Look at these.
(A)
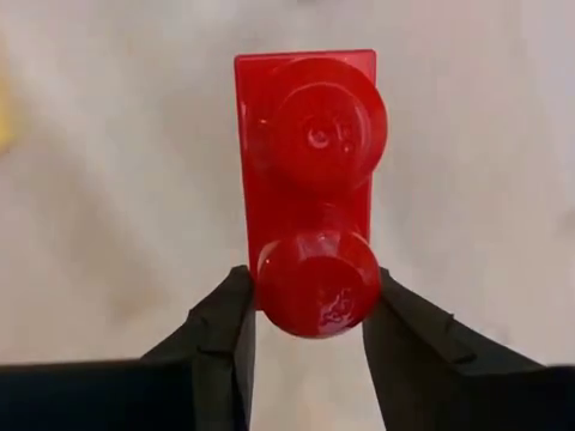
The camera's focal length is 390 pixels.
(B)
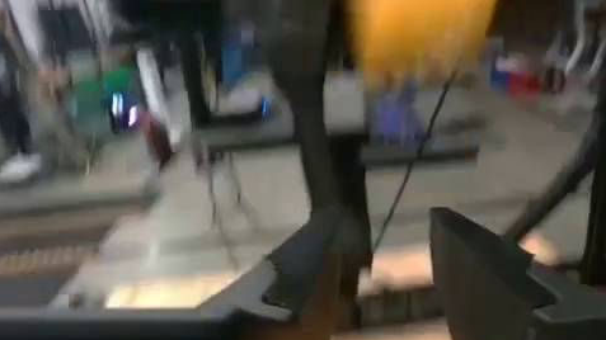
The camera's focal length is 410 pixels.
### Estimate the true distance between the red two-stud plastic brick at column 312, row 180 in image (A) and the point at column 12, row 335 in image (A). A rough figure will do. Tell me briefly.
About 27 cm.

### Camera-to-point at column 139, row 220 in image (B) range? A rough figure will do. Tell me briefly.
It's about 295 cm away.

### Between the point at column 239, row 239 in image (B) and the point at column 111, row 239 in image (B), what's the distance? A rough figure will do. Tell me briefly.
88 cm or so.

